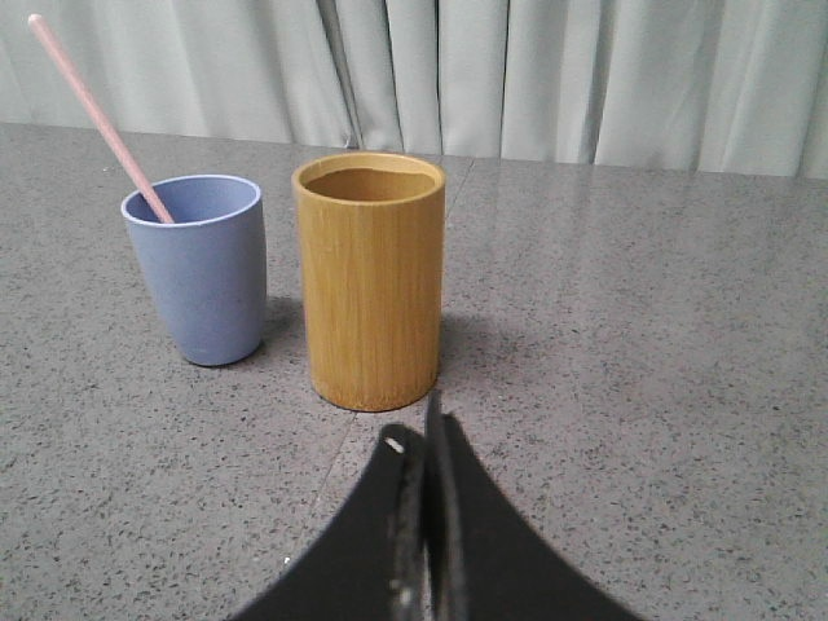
Operator: To get the cup seen at (202, 261) to the salmon-pink chopstick seen at (39, 25), which way does it have to go in the frame: down or up?
Robot: up
Operator: To get the cup seen at (202, 261) over to the salmon-pink chopstick seen at (39, 25), would it have to go right or left in the image?
Robot: left
